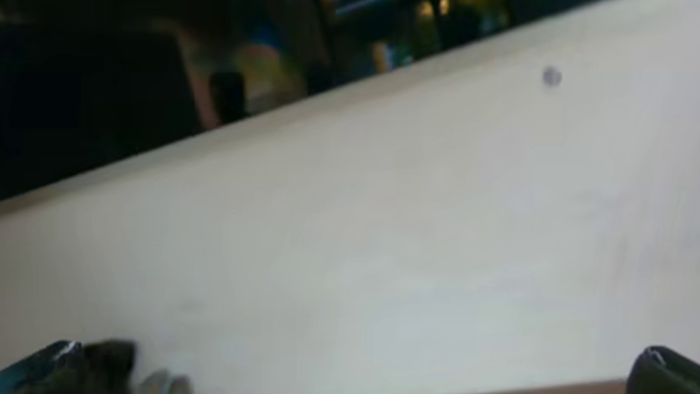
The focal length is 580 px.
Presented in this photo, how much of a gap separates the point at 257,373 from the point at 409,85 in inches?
17.19

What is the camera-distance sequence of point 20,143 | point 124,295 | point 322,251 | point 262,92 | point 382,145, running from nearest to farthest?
point 382,145 → point 322,251 → point 262,92 → point 124,295 → point 20,143

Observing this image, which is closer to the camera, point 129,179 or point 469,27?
point 469,27

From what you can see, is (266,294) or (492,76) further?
(266,294)

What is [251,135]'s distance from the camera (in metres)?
0.706

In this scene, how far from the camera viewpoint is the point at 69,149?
96.2 centimetres

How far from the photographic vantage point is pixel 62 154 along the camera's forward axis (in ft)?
3.188

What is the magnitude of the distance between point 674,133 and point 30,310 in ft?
3.027

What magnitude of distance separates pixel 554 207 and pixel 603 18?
0.646 feet

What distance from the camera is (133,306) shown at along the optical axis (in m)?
0.836

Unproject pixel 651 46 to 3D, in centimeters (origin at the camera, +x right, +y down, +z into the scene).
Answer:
(29.0, -14.4, 53.6)

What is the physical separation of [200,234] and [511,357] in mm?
418

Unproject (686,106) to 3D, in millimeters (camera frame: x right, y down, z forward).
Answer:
(324, -87, 538)

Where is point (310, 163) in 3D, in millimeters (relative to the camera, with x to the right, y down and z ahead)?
(-47, -41, 688)

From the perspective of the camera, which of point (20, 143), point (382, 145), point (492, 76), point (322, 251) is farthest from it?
point (20, 143)

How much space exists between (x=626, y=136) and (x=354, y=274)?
1.117ft

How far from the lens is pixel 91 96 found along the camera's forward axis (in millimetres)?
925

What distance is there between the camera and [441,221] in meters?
0.649

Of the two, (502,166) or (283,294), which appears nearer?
(502,166)

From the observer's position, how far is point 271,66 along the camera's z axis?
773mm

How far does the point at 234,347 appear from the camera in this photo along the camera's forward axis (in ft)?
2.589

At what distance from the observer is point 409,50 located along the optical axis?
0.687 m

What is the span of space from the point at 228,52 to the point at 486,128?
1.291ft
